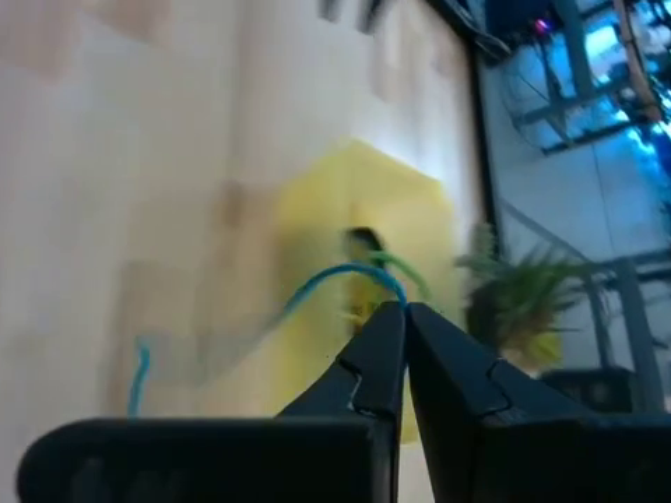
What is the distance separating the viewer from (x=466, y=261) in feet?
1.541

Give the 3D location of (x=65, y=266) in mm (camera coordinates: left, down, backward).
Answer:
(123, 7, -217)

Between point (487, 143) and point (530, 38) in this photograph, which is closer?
point (487, 143)

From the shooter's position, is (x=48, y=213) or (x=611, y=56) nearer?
(x=48, y=213)

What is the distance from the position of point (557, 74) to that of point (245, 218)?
371.3cm

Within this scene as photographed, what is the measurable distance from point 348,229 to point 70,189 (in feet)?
0.614

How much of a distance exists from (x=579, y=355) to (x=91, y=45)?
10.478 feet

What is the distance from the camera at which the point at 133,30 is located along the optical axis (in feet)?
0.878

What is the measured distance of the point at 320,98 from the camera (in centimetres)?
37.4

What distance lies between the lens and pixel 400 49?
1.615 feet

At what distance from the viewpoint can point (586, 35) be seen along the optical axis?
3243 millimetres

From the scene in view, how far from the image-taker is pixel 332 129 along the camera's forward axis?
1.235 feet

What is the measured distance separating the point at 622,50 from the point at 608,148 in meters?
1.136

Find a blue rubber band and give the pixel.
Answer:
(344, 268)

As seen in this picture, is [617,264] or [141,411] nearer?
[141,411]

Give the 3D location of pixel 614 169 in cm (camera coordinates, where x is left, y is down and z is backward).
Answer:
(-249.5, -73.2, -385.9)

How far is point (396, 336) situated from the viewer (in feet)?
0.277

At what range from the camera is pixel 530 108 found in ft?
10.815
